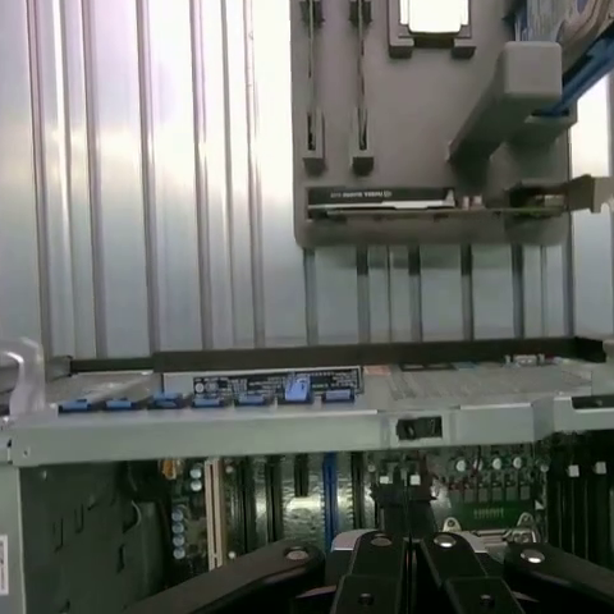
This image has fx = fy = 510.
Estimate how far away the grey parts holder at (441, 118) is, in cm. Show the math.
Physical span ~ 19.9 cm
Edge pixels: (292, 124), (574, 119)
Apparent span = sqrt((574 - 292)**2 + (124 - 119)**2) = 282 px
Distance from the camera = focal length * physical span / apparent span = 510 * 19.9 / 282 = 36.0 cm
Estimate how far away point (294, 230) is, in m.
0.381
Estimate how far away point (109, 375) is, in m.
0.359
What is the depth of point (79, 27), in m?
0.376
